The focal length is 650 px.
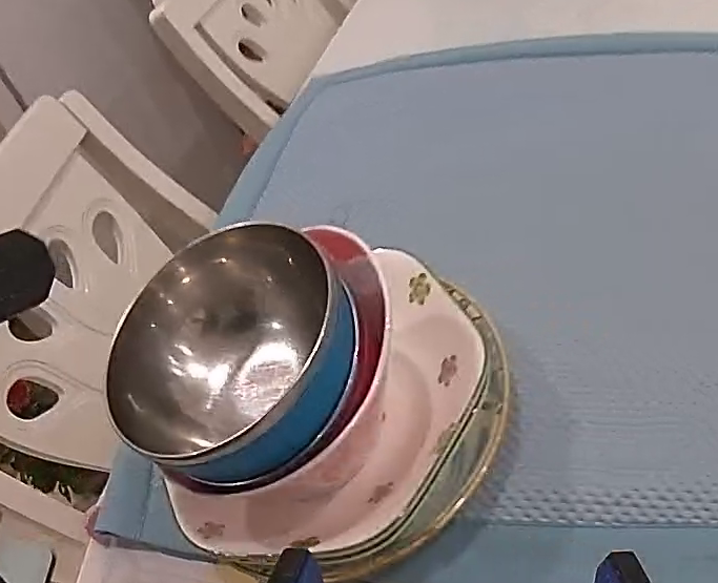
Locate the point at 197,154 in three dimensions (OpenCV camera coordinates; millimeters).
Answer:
(-369, -316, 1422)

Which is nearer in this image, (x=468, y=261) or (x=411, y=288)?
(x=411, y=288)

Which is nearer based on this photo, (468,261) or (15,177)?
(468,261)

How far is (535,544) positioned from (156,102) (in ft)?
4.09

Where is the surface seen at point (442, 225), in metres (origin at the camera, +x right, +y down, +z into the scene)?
(0.057, -0.047, 0.451)

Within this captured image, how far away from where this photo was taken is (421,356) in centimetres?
34.8

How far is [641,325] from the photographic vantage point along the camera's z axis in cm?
34.2

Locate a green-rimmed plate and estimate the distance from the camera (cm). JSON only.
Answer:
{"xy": [480, 435], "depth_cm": 29.2}

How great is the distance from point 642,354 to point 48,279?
299 millimetres

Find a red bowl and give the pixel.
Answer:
(355, 278)

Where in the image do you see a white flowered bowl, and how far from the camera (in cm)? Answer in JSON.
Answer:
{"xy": [412, 393], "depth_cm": 34.1}

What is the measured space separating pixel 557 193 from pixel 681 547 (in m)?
0.26

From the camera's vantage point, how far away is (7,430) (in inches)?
17.70

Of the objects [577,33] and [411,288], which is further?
[577,33]

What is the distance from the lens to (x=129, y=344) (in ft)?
0.97

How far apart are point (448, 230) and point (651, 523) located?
0.24 meters

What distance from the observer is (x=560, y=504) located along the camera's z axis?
0.29 meters

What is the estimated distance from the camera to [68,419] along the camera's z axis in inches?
19.47

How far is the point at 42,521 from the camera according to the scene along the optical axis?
17.25 inches

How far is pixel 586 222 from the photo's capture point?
1.340 feet

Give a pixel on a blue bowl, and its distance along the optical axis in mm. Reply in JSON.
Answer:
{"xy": [295, 441], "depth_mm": 248}
